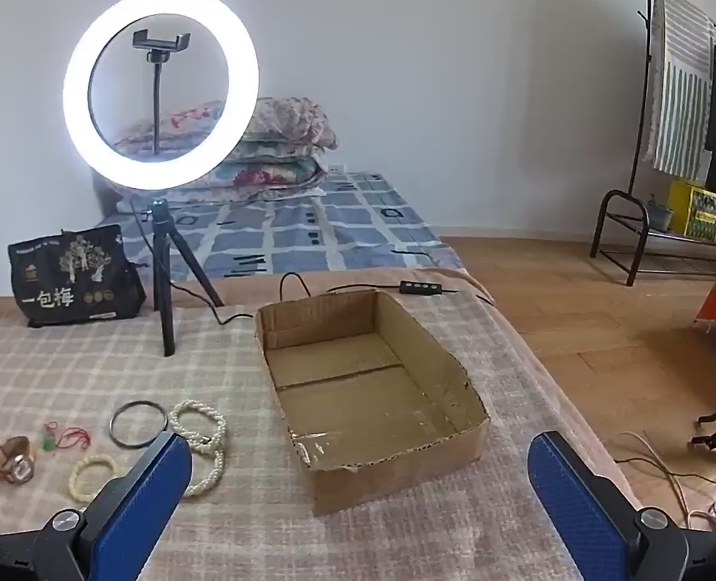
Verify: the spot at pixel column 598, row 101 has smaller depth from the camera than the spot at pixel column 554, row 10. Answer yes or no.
No
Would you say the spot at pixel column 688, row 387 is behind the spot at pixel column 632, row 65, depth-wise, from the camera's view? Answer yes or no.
No
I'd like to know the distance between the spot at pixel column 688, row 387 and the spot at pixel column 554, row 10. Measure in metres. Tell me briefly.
Estimated: 1.72 metres.
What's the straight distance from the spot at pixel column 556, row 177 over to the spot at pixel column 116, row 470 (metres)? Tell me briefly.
It comes to 2.09 metres.
